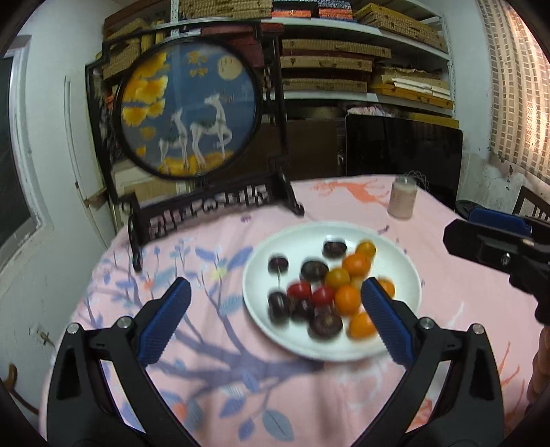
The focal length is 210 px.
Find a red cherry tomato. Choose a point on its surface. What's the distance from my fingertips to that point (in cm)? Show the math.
Where the fingertips would meet: at (274, 273), depth ≈ 13.1 cm
Red cherry tomato: at (298, 291), depth ≈ 25.9 cm
Forward = object depth - fingertip depth = 25.9 - 13.1 = 12.8 cm
Right of the fingertips ≈ 3.1 cm
Down from the fingertips ≈ 5.9 cm
Straight-line distance = √(forward² + right² + down²) = √(12.8² + 3.1² + 5.9²) = 14.4 cm
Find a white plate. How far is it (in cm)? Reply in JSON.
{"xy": [298, 242], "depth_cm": 36.8}
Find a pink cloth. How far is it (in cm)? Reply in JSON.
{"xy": [264, 394], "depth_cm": 16.6}
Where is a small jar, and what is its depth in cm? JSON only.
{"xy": [404, 188], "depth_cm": 40.6}
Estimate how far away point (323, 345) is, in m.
0.207
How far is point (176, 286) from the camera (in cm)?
9.7
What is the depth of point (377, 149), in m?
1.054
